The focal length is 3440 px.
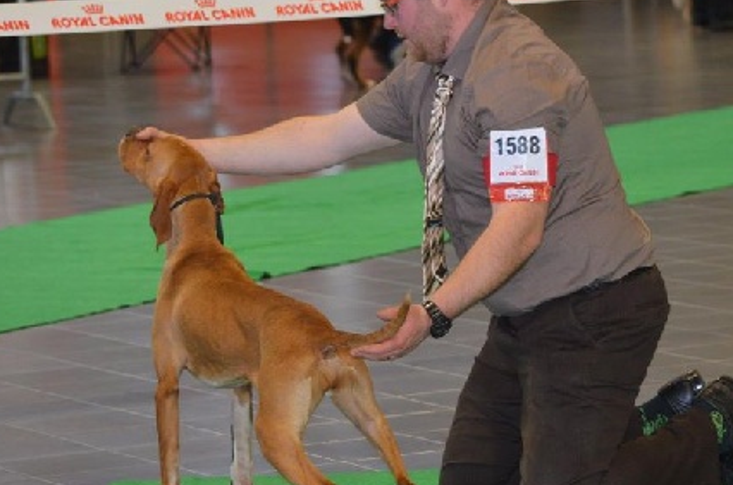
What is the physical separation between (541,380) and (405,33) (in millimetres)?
905

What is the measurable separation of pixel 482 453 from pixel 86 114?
15.7 m

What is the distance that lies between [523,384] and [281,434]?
1.14 meters

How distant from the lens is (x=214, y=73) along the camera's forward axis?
93.6ft

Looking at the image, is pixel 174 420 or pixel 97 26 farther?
pixel 97 26

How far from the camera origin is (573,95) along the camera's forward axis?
7942 mm

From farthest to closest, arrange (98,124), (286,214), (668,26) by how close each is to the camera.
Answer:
(668,26), (98,124), (286,214)

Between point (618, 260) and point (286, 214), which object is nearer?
point (618, 260)

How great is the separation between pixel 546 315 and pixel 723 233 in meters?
6.98

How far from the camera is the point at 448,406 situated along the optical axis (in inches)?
412

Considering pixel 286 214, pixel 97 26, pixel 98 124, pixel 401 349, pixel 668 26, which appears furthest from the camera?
pixel 668 26

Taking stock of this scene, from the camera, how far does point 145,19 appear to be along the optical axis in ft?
45.5

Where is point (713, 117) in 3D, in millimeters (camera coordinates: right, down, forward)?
(2143, -771, 21230)

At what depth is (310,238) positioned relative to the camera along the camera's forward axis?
15.4 meters

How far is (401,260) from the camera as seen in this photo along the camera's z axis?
1449 cm

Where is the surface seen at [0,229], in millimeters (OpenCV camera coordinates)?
(-1719, -61, 16216)

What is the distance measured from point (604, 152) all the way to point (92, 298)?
5616 millimetres

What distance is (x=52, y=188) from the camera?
60.1 feet

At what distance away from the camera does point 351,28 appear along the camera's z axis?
25415 mm

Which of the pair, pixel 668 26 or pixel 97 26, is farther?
pixel 668 26

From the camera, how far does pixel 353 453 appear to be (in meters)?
9.69

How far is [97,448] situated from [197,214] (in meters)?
1.82

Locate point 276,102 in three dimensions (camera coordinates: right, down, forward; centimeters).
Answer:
(-64, -99, 2430)
